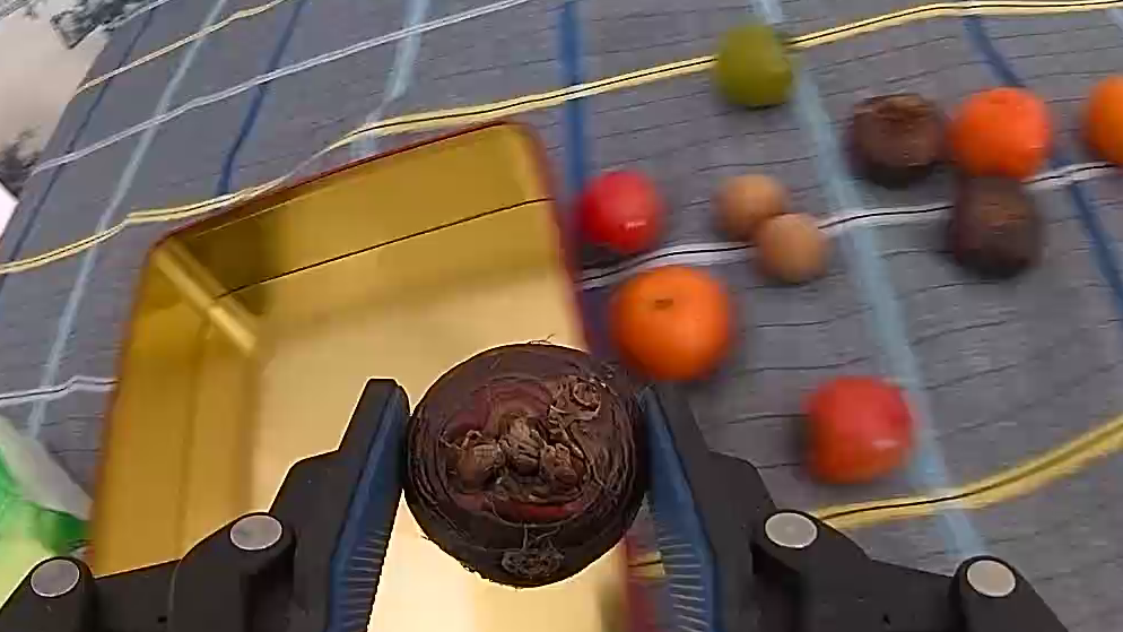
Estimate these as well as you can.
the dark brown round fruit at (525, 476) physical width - 4 cm
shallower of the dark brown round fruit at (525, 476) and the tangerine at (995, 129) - the dark brown round fruit
